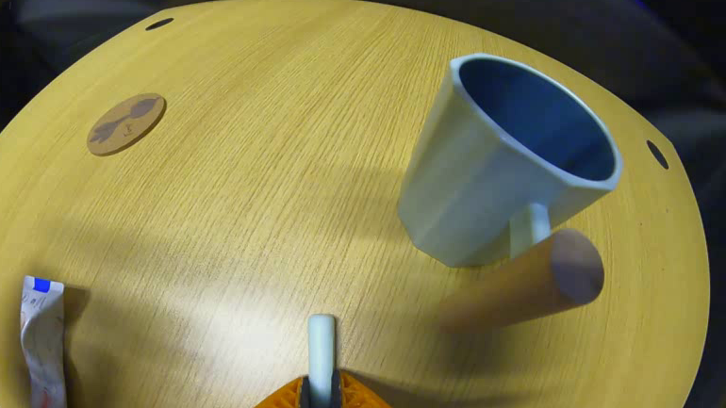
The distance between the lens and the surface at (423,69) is 0.27 m.
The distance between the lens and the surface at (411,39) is 0.31 m.
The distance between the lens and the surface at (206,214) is 0.16 m.
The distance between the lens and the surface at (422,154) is 0.12 m.
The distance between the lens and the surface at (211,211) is 0.16 m.
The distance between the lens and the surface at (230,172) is 0.18 m.
